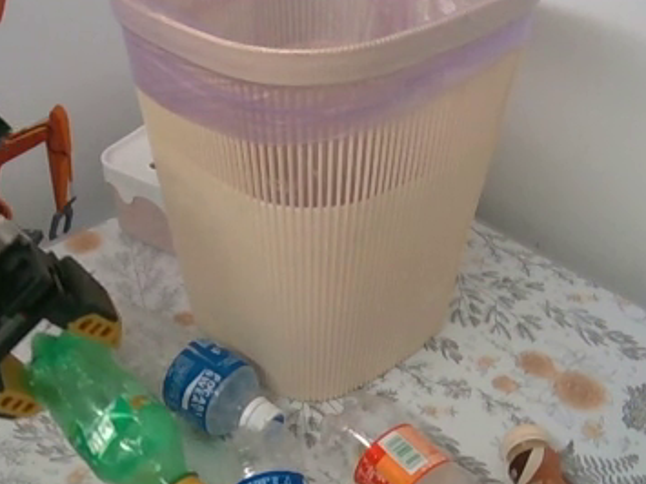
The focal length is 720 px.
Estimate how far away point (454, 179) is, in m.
0.475
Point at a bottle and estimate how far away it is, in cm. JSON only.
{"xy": [117, 424], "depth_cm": 43.8}
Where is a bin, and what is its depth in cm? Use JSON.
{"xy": [326, 59], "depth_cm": 36.6}
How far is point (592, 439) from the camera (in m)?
0.547
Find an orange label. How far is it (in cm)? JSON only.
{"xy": [403, 455], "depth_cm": 47.6}
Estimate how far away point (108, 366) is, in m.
0.468
